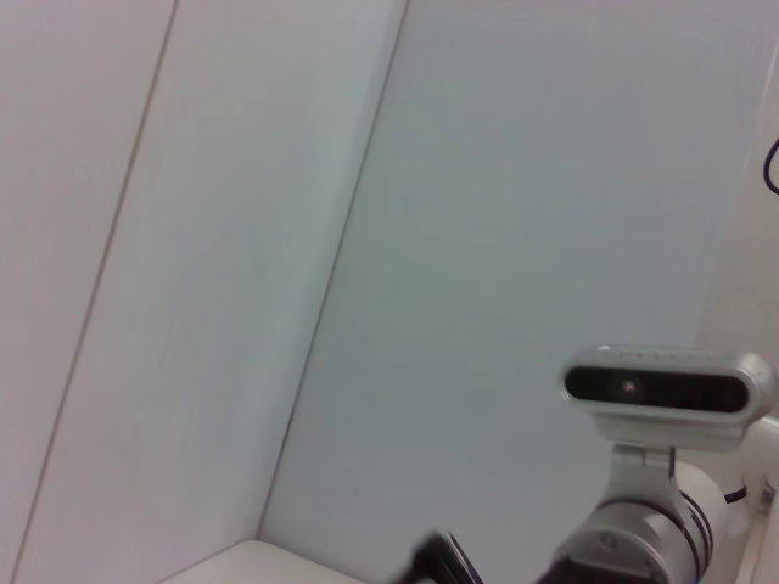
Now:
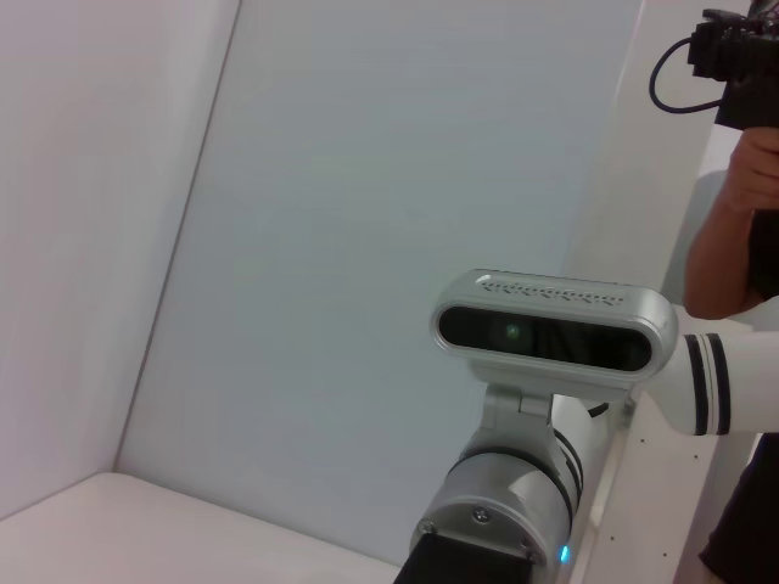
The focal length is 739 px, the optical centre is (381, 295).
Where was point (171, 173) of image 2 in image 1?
[313, 264]
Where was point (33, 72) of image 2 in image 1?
[210, 185]
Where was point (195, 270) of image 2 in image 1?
[332, 351]
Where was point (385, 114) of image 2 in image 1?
[507, 205]
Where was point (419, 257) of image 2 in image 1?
[542, 337]
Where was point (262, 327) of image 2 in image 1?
[392, 404]
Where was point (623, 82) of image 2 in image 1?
[743, 166]
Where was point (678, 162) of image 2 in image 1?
out of view
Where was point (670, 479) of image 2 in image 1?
out of view
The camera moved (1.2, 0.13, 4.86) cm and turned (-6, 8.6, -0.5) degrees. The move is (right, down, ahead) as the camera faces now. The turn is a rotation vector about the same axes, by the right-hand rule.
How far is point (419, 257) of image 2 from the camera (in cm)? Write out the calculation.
In image 1: (542, 337)
Lens distortion: small
Corrected for the turn = (542, 337) rotated by (6, -8.6, 0.5) degrees = (428, 260)
Parallax in x = 428 - 419 = 9 px, too small to triangulate
Depth by eye: about 72.4 cm
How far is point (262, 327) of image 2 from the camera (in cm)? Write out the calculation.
In image 1: (392, 404)
Lens distortion: small
Corrected for the turn = (392, 404) rotated by (6, -8.6, 0.5) degrees = (280, 326)
Parallax in x = 280 - 262 = 18 px
Pixels from centre = 280 - 381 = -101 px
Depth = (focal length * move right - pixels from centre * move ahead) / parallax = (739 * 1.2 - (-101) * 4.86) / 18 = (886.8 - (-490.86)) / 18 = 1377.66 / 18 = 76.5 cm
